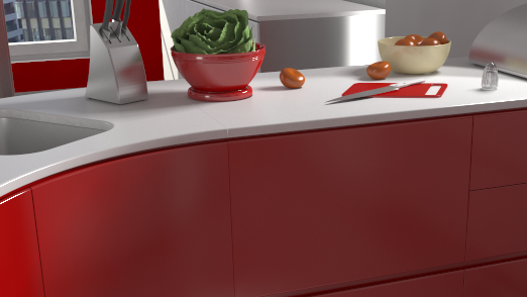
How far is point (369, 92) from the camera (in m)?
2.197
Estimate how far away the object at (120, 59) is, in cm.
213.7
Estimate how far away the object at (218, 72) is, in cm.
218.0
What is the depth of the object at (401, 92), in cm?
223.8
